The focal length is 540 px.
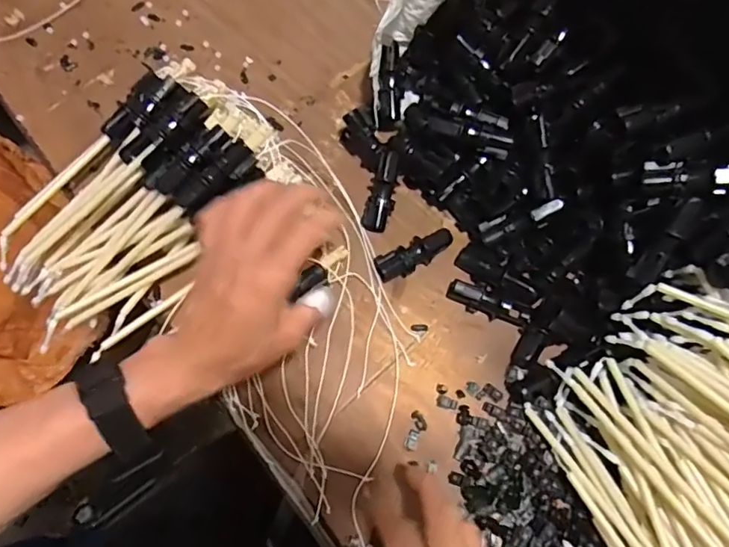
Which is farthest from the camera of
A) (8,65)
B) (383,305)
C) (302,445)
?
(8,65)

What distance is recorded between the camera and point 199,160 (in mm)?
395

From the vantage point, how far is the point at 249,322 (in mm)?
324

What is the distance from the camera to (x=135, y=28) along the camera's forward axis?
515mm

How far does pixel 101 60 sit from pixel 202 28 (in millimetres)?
101

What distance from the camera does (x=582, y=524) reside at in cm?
38.5

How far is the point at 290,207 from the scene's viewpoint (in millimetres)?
344

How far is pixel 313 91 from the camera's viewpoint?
0.509 m

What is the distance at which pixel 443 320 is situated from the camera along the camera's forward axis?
443mm

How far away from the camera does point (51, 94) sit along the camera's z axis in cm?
48.8

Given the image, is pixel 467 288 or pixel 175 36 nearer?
pixel 467 288

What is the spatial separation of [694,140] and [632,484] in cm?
23.4

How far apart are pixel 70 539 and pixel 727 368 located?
0.635 metres

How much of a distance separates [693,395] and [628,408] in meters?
0.041

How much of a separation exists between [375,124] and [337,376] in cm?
22.0

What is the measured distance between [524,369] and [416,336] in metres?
0.088

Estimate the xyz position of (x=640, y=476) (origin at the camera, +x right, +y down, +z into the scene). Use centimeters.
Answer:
(18.7, 13.8, 37.1)

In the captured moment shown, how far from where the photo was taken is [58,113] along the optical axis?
0.481 m

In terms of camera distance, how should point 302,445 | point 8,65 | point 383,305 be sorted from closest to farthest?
point 302,445, point 383,305, point 8,65

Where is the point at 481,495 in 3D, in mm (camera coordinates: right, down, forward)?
(84, 161, 391)

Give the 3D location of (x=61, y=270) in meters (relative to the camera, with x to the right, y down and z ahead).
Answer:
(-0.240, -0.003, 0.415)

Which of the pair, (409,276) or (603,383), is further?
(409,276)

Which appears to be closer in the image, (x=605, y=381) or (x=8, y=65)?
(x=605, y=381)
